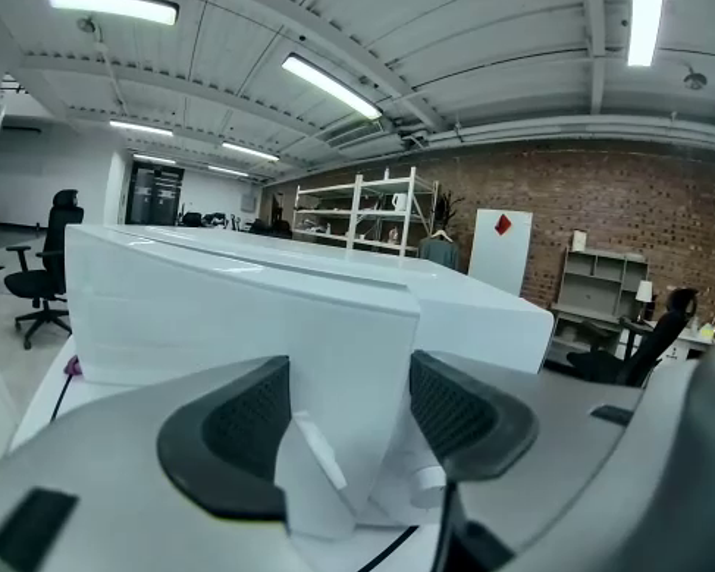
Along the viewing direction, how far away is the point at (507, 222)?
Options: 3.54m | 1.76m
1.76m
Along the viewing direction, how far away is the point at (420, 90)?
Options: 3.85m | 7.84m | 15.97m | 1.89m
1.89m
Along the viewing direction, how far away is the point at (460, 251)?
Options: 4.27m | 1.67m | 2.67m
2.67m
Along the viewing direction, how far away is the point at (545, 147)?
Options: 0.99m | 0.54m | 1.80m | 3.27m
1.80m
